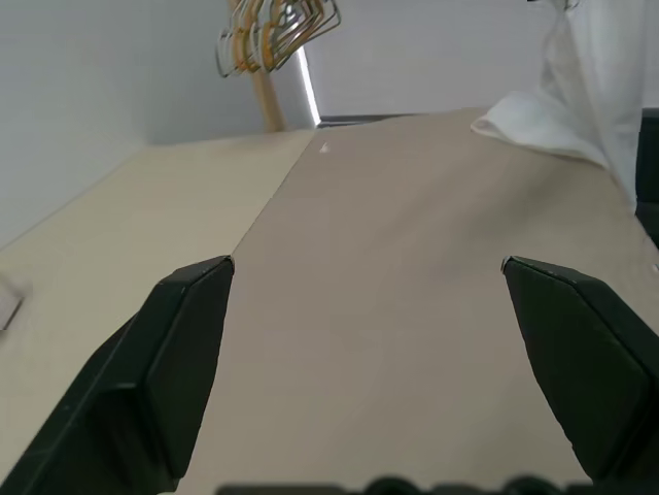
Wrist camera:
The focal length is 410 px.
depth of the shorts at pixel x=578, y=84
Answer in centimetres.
Roughly 54.3 cm
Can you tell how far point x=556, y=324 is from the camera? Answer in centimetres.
Roughly 8.1 cm
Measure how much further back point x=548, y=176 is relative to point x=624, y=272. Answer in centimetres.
Roughly 14.1 cm
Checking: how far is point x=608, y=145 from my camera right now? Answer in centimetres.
Roughly 46.0 cm
